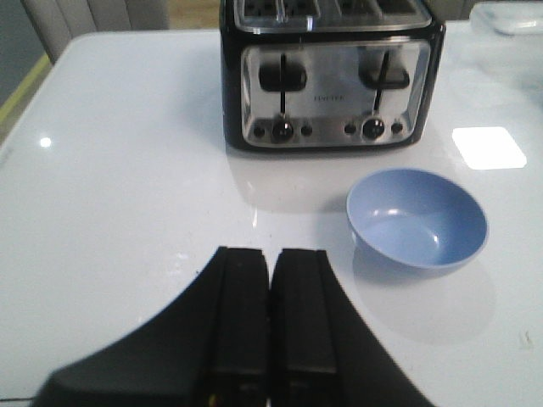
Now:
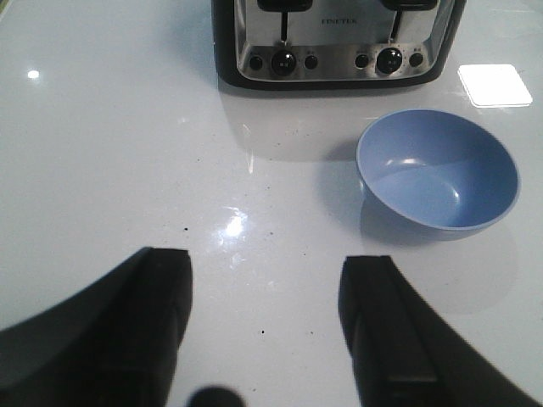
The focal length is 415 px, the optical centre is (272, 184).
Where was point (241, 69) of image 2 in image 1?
[246, 137]
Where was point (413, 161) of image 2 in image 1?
[397, 211]
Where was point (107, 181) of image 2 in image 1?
[128, 231]
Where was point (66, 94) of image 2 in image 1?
[94, 159]
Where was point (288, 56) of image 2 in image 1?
[286, 126]
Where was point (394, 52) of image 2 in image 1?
[378, 122]
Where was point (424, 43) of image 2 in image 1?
[403, 114]
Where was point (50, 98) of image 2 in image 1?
[79, 163]
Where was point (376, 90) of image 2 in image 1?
[364, 153]
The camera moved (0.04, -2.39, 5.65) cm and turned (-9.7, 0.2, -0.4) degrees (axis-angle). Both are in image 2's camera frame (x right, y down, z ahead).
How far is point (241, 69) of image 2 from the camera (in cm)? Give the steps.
In image 1: (246, 137)
Lens distortion: small
Corrected for the turn = (246, 137) rotated by (9.7, -0.2, 0.4) degrees = (244, 64)
Shift in y = 64 - 69 = -5 px, too small to triangulate
Depth by eye: about 45.8 cm
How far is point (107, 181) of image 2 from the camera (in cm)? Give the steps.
In image 1: (128, 231)
Lens distortion: small
Corrected for the turn = (128, 231) rotated by (9.7, -0.2, 0.4) degrees = (127, 160)
Shift in y = 160 - 181 = -21 px
Pixels from centre = 160 - 184 = -24 px
Depth = (focal length * move down - pixels from centre * move ahead) / shift = (415 * (-2.39) - (-24) * 5.65) / (-21) = (-991.85 - (-135.6)) / (-21) = -856.25 / (-21) = 40.8 cm
